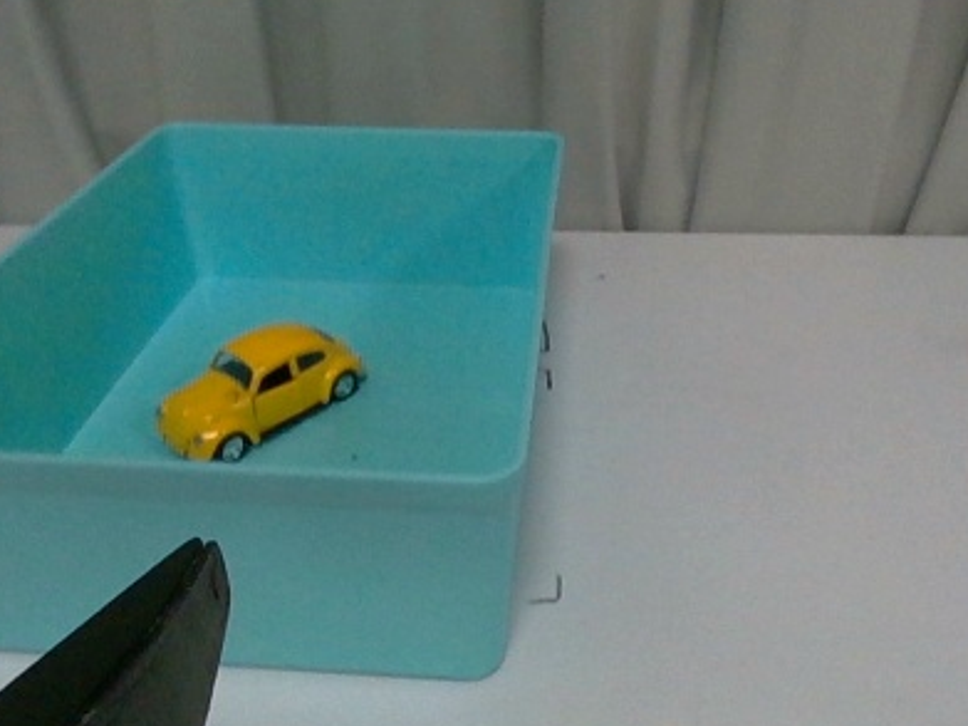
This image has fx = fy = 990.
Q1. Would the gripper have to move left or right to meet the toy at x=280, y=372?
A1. left

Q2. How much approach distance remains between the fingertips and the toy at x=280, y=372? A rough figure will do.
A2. roughly 33 cm

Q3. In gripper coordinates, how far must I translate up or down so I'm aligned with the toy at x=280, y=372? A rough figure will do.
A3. down 18 cm

